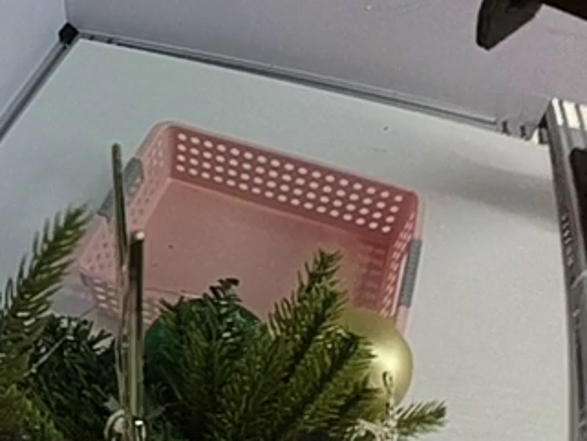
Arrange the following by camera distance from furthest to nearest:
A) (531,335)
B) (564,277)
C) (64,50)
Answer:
(64,50), (564,277), (531,335)

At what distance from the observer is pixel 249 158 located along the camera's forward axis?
0.65 meters

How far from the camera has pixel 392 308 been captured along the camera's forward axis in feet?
1.87

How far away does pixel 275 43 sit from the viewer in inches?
33.89

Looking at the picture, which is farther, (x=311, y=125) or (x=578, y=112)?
(x=578, y=112)

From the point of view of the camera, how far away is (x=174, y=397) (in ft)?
0.79

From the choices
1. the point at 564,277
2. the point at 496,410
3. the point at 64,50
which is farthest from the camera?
the point at 64,50

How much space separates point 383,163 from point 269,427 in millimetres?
588

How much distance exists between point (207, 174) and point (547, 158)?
478mm

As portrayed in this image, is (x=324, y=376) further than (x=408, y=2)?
No

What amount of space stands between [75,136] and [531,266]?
0.57 meters

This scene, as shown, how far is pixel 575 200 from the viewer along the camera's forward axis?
29.98 inches

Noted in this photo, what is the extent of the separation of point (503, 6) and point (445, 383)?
456mm

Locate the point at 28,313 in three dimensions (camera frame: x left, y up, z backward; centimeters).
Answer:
(5.3, -2.0, -11.8)

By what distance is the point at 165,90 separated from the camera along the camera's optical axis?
807 millimetres

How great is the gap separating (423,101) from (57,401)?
0.77 meters

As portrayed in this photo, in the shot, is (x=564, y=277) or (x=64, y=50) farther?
(x=64, y=50)

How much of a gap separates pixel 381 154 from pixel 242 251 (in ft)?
0.79

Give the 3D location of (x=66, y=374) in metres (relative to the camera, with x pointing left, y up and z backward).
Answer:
(0.085, -0.061, -0.226)

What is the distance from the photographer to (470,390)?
0.59m

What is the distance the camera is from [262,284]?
0.63 m

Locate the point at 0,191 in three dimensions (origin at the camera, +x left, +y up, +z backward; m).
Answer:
(0.334, 0.029, -0.659)

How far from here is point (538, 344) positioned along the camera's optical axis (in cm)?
63.8
